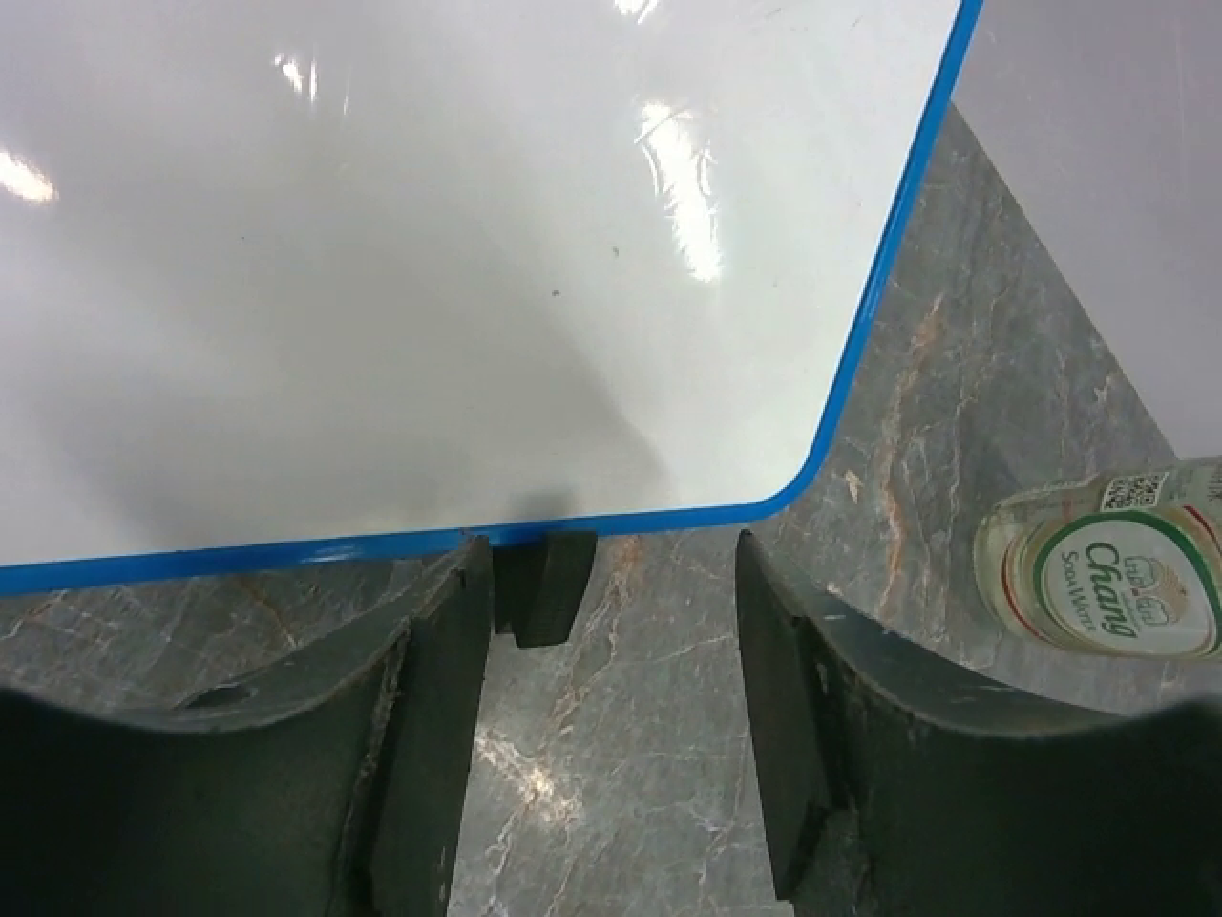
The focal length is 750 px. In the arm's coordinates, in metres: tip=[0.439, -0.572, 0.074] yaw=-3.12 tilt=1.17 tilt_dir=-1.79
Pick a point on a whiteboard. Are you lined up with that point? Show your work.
Whiteboard: at (375, 277)
Going straight down, the gripper lands at: (568, 567)
Error right in the picture ~ -0.049 m
Error up in the picture ~ 0.051 m
Picture right, in the arm's axes = (cos(yaw), sin(yaw)) = (cos(-3.12), sin(-3.12)) = (-1.000, -0.022)
Picture up, in the arm's axes = (-sin(yaw), cos(yaw)) = (0.022, -1.000)
Move = error right * picture right + error up * picture up = -0.049 * (-1.000, -0.022) + 0.051 * (0.022, -1.000) = (0.050, -0.050) m
Goal = tip + move = (0.439, -0.572) + (0.050, -0.050) = (0.489, -0.622) m
Distance to move = sqrt(0.050**2 + (-0.050)**2) = 0.071 m
Lined up (within 0.02 m)? 0.071 >= 0.02, so no
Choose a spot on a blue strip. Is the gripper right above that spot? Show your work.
Blue strip: at (65, 574)
Going straight down, the gripper lands at: (568, 567)
Error right in the picture ~ -0.096 m
Error up in the picture ~ -0.002 m
Picture right, in the arm's axes = (cos(yaw), sin(yaw)) = (cos(-3.12), sin(-3.12)) = (-1.000, -0.022)
Picture up, in the arm's axes = (-sin(yaw), cos(yaw)) = (0.022, -1.000)
Move = error right * picture right + error up * picture up = -0.096 * (-1.000, -0.022) + (-0.002) * (0.022, -1.000) = (0.096, 0.004) m
Goal = tip + move = (0.439, -0.572) + (0.096, 0.004) = (0.535, -0.568) m
Distance to move = sqrt(0.096**2 + 0.004**2) = 0.096 m
Lined up (within 0.02 m)? 0.096 >= 0.02, so no
